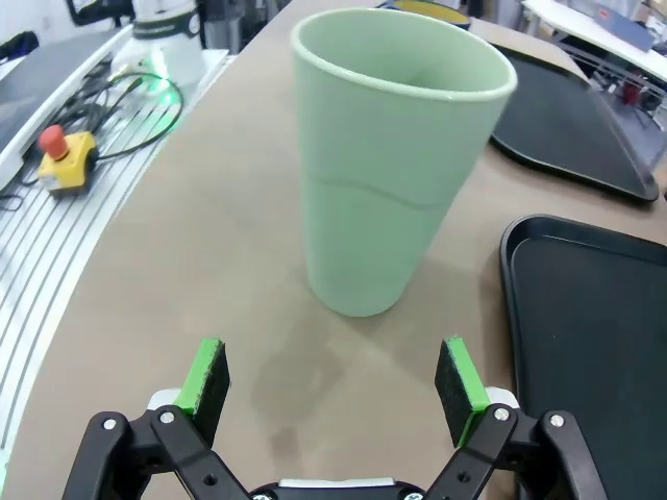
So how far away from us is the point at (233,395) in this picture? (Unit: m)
About 0.199 m
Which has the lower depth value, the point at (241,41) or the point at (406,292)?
The point at (406,292)
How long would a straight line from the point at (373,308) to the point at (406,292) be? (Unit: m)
About 0.034 m
